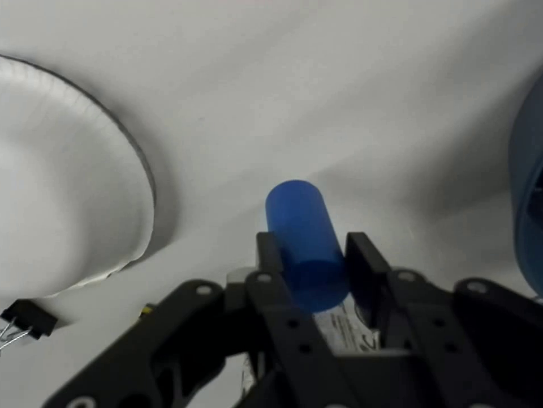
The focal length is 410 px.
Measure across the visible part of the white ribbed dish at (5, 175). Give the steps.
True size ≈ 12.5 cm
Edges: (14, 59), (14, 297)
Size in pixels = 297 - 59 = 238 px
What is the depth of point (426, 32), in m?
0.19
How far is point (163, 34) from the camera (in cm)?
19.3
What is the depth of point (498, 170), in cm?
23.5
